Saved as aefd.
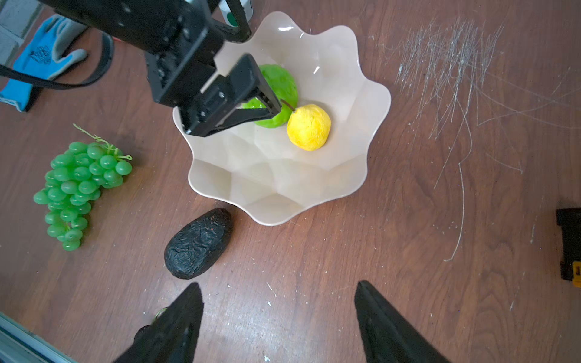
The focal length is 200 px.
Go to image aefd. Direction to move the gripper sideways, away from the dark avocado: right.
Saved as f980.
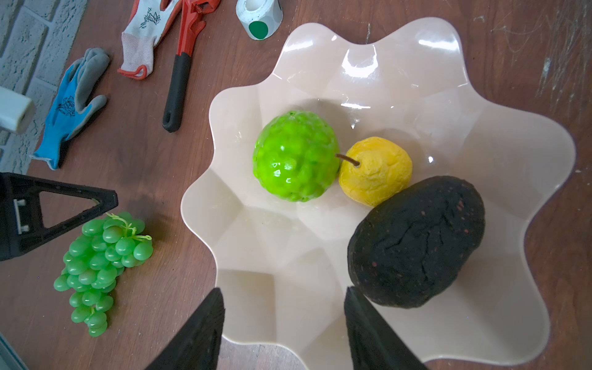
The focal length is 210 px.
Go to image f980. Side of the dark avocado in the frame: right.
